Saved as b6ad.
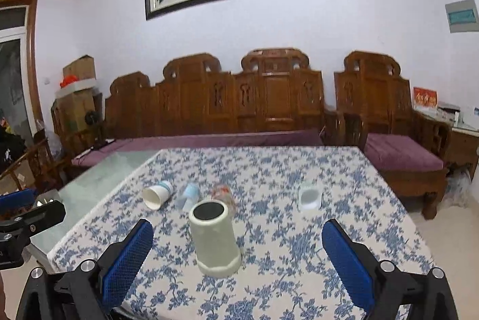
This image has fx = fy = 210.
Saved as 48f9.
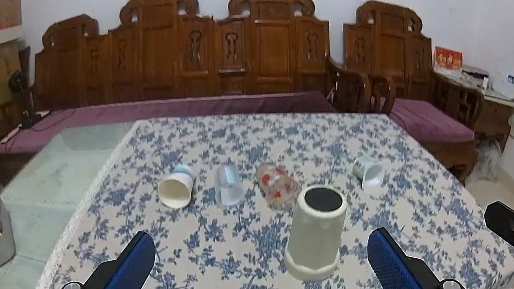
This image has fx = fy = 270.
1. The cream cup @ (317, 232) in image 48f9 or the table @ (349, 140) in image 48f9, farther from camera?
The table is further.
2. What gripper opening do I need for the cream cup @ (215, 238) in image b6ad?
About 72 millimeters, judging by the image.
